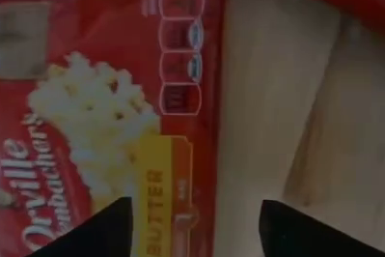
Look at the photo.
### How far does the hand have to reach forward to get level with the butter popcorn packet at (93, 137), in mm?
20

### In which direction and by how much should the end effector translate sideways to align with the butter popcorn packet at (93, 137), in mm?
left: 41

